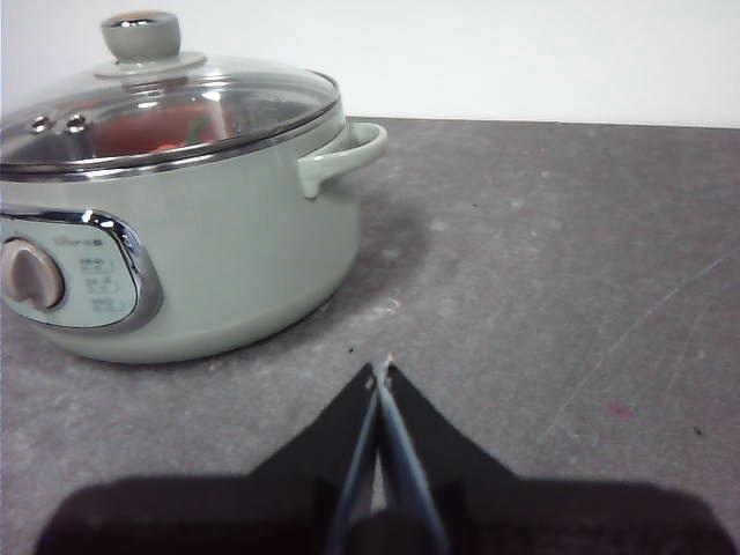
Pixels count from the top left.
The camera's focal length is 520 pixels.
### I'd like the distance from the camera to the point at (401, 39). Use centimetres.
74.5 centimetres

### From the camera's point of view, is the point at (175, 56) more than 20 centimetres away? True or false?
true

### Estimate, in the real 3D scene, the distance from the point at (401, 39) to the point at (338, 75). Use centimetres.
11.6 centimetres

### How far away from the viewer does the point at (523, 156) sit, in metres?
0.616 metres

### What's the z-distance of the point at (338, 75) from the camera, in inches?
31.7 inches

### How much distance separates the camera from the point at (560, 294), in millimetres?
376 millimetres

